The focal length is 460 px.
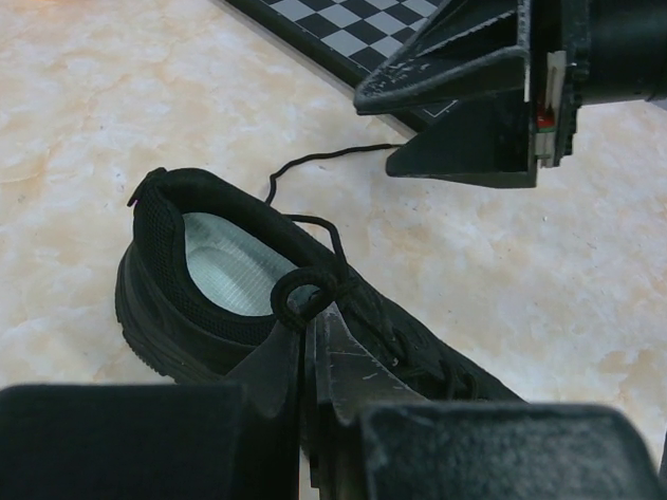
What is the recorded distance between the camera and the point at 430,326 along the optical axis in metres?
0.317

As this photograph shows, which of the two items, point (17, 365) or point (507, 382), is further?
point (507, 382)

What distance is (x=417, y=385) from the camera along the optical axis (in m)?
0.201

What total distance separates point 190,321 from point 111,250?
0.140m

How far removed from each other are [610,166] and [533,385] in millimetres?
276

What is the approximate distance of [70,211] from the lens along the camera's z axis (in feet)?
1.009

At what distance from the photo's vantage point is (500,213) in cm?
39.6

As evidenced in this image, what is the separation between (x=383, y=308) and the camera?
8.28 inches

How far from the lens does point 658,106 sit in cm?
55.6

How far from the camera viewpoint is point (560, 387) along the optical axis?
1.020ft

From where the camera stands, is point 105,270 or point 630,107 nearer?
point 105,270

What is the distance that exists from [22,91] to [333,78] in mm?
277

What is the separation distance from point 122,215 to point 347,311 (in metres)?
0.205

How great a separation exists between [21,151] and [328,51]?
28.5 cm

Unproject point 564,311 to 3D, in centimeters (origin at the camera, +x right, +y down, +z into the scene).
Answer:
(17.3, 4.6, 34.8)

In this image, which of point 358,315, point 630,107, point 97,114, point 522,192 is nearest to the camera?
point 358,315

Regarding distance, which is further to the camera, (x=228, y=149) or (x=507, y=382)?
(x=228, y=149)

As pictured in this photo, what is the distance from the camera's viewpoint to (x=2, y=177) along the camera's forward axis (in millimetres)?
312

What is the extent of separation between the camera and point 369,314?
197mm

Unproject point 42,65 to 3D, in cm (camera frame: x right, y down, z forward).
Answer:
(-25.5, -16.3, 38.6)

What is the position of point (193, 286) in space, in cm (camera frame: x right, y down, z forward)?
(-6.1, 1.6, 19.6)

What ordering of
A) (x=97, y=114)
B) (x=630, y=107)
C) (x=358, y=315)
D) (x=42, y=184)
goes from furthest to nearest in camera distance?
(x=630, y=107), (x=97, y=114), (x=42, y=184), (x=358, y=315)

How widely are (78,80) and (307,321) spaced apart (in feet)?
1.242
